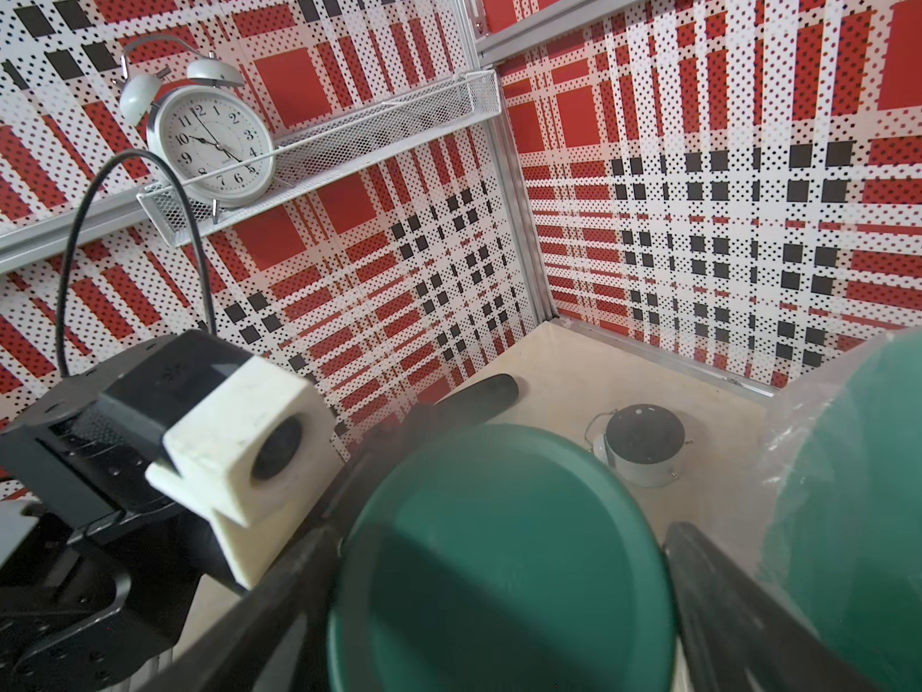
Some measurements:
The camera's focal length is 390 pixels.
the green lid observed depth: 3.5 in.
